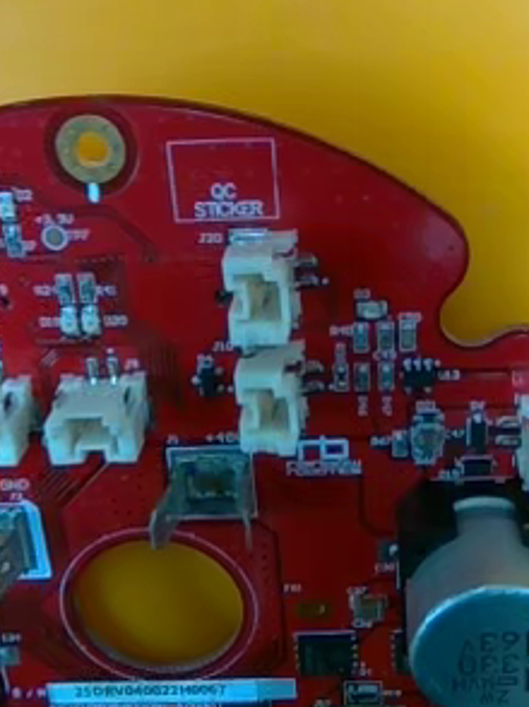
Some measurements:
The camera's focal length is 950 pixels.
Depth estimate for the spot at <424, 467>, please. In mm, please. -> roughly 91 mm
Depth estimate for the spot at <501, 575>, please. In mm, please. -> roughly 76 mm
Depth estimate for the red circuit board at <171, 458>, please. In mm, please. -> roughly 94 mm
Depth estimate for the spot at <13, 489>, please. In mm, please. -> roughly 97 mm
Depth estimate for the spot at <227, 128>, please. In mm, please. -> roughly 82 mm
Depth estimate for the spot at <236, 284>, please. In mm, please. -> roughly 83 mm
